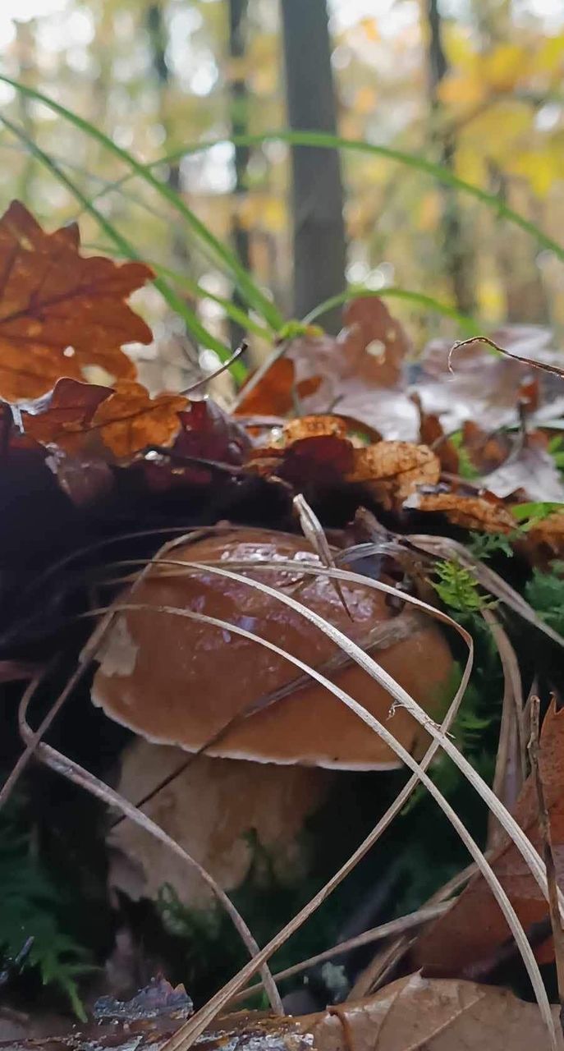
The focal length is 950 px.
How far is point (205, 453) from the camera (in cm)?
26.5
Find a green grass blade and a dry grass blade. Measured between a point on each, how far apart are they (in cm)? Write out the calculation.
Green grass blade: pixel (398, 296), depth: about 38.5 cm
Dry grass blade: pixel (401, 698), depth: about 19.4 cm
Offset across the image: about 13.0 cm
Depth offset = 38.5 - 19.4 = 19.1 cm
Straight-line distance = sqrt(offset across the image^2 + depth offset^2) = sqrt(13.0^2 + 19.1^2) = 23.1 cm
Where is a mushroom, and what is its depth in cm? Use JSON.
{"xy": [243, 674], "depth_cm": 21.9}
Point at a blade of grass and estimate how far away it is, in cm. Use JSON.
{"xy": [194, 290], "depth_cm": 37.1}
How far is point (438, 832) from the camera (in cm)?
22.6
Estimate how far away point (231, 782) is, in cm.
24.1
